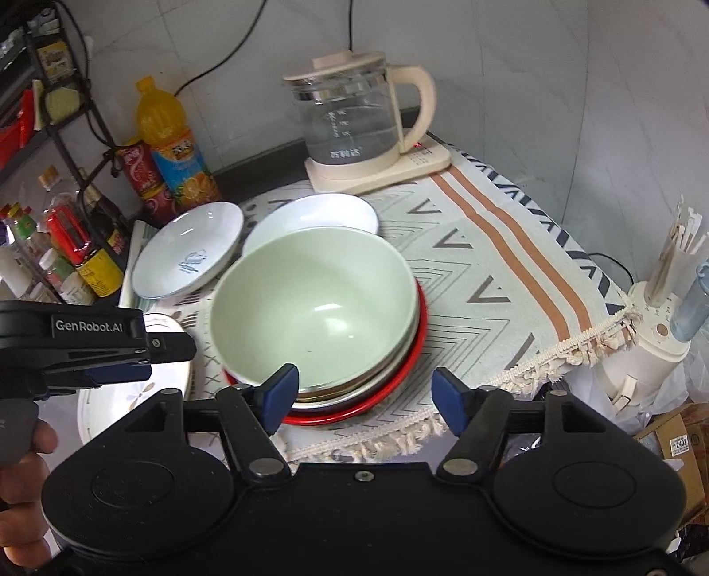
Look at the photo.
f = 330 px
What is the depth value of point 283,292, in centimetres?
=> Roughly 28 centimetres.
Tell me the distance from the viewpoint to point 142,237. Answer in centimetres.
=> I'd estimate 44 centimetres.
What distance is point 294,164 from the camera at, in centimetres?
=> Around 55 centimetres.
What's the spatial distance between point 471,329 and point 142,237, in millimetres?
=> About 497 millimetres apart.
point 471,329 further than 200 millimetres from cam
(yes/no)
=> Yes
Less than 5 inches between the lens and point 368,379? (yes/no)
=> No
